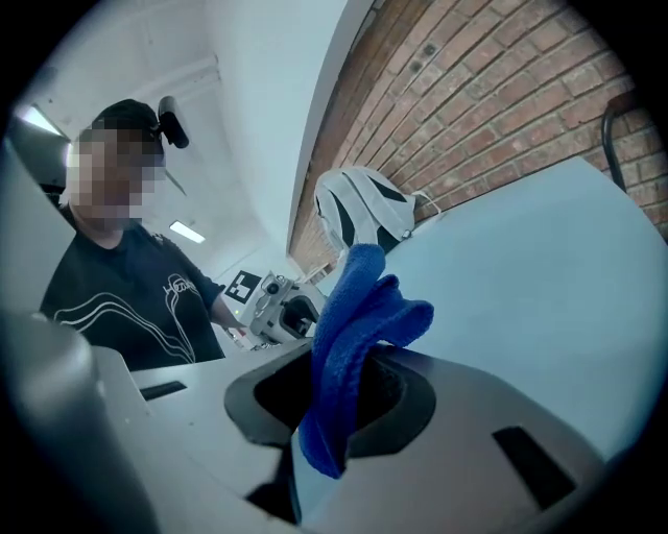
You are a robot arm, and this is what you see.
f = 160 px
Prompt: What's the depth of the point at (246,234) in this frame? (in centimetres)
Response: 316.0 centimetres

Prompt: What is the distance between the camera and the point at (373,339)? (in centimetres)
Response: 8.3 centimetres

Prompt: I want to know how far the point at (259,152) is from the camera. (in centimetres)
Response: 116.2 centimetres

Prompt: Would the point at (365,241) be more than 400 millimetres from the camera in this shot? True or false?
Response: true

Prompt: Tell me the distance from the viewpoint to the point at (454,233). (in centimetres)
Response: 33.7 centimetres

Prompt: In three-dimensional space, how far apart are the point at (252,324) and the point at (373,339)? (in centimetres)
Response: 20.3 centimetres

